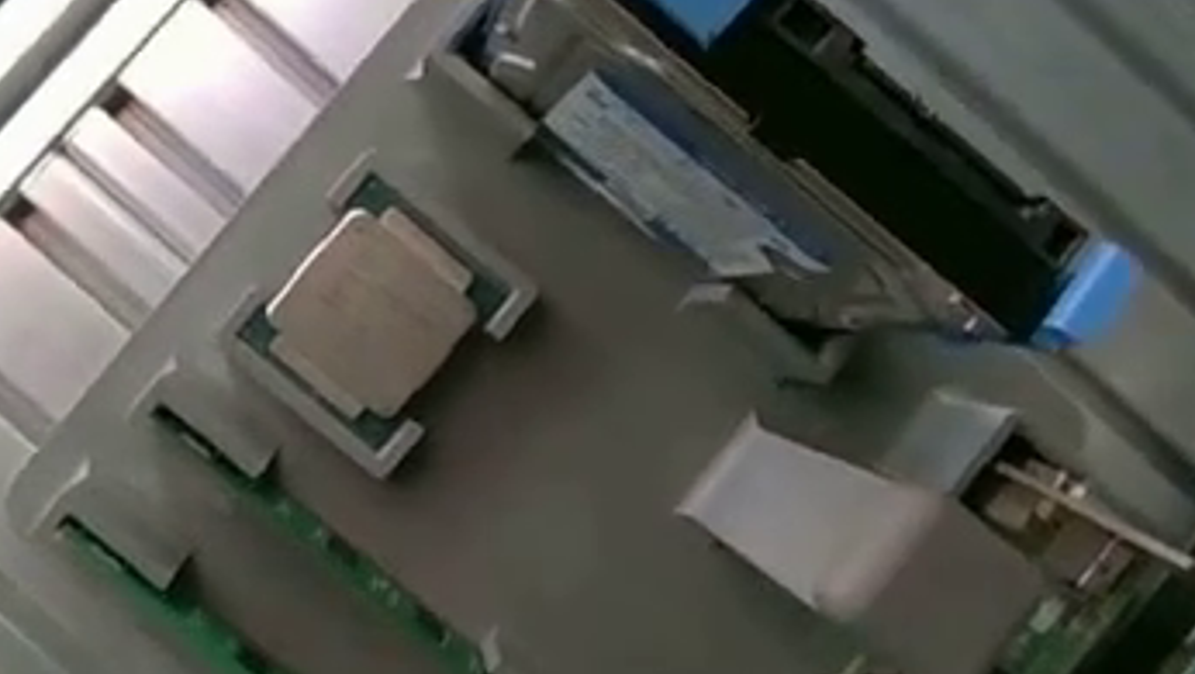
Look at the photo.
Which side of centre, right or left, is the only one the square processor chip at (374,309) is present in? left
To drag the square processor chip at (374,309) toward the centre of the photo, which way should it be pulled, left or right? right
